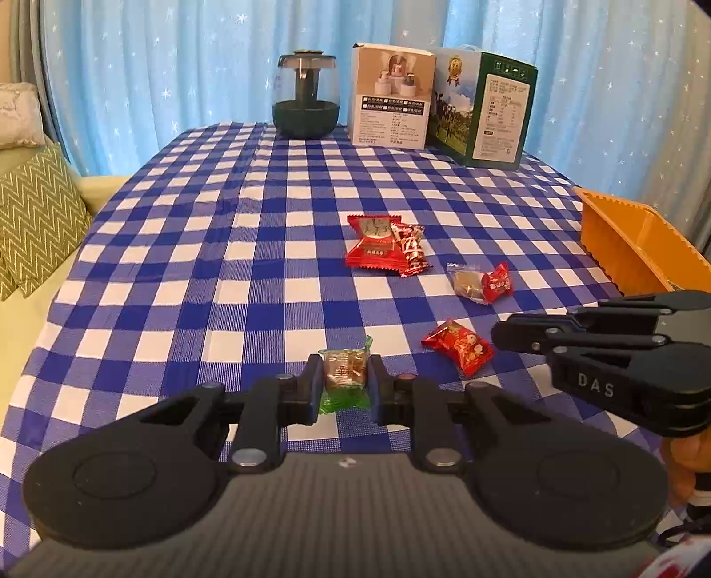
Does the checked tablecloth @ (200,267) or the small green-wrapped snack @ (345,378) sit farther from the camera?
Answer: In this photo, of the checked tablecloth @ (200,267) and the small green-wrapped snack @ (345,378), the more distant one is the checked tablecloth.
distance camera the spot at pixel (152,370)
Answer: The distance from the camera to the spot at pixel (152,370) is 186 mm.
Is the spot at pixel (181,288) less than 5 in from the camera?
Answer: no
